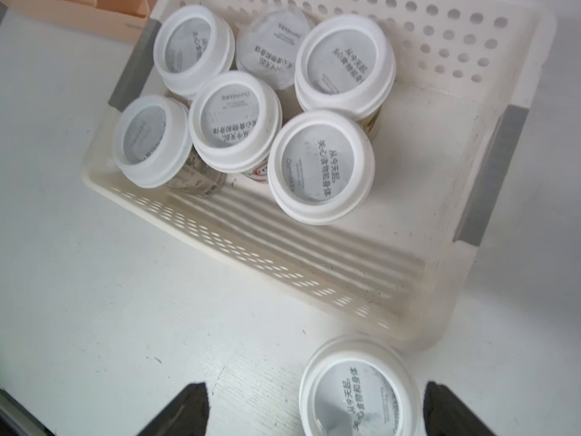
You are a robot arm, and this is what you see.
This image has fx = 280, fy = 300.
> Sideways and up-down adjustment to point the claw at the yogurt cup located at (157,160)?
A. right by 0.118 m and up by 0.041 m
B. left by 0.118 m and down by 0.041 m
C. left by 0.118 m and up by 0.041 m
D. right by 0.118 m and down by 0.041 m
C.
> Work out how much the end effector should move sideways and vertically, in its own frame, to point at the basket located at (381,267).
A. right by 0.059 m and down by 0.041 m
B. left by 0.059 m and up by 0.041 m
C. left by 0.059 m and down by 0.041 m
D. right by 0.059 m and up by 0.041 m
A.
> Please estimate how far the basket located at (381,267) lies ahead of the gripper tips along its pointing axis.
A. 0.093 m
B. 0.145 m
B.
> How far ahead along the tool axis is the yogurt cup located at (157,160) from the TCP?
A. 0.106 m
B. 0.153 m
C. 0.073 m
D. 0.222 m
B.
